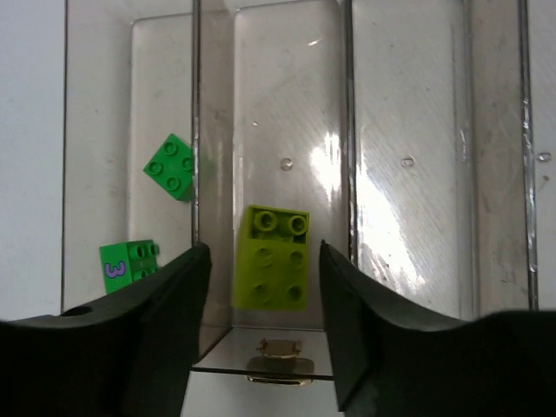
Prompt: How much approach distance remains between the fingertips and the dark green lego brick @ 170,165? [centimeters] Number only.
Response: 8.0

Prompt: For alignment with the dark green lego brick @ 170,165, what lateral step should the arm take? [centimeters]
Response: 6.4 left

